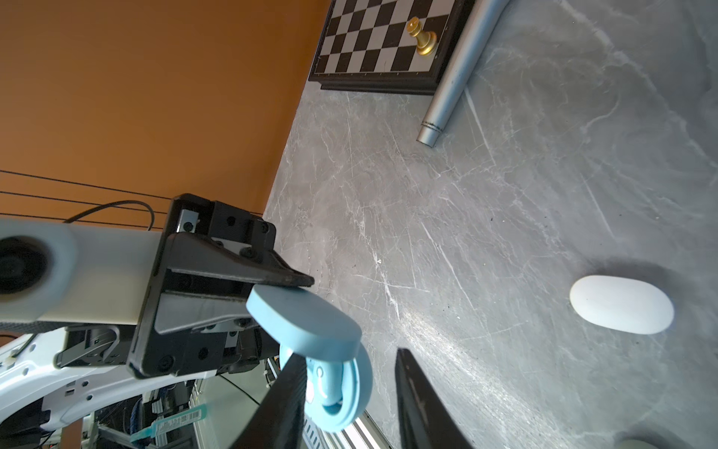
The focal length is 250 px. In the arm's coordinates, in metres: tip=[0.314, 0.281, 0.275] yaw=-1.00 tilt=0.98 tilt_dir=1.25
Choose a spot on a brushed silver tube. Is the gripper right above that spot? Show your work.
Brushed silver tube: at (454, 78)
Where the gripper would land: (347, 360)
Error right in the image: about -0.017 m, after correcting for the viewing angle (in raw pixels, the point is right of the landing spot)
Error up in the image: about 0.266 m
Image right, in the arm's axes = (cos(yaw), sin(yaw)) = (cos(-1.00), sin(-1.00)) = (0.540, -0.841)
Image up, in the arm's axes = (-sin(yaw), cos(yaw)) = (0.841, 0.540)
Move = error right * image right + error up * image up = -0.017 * (0.540, -0.841) + 0.266 * (0.841, 0.540) = (0.215, 0.158) m
New position = tip + move = (0.314, 0.281) + (0.215, 0.158) = (0.529, 0.439) m
Distance to move = sqrt(0.215^2 + 0.158^2) = 0.267 m
Lined up (within 0.02 m)? 0.267 >= 0.02, so no
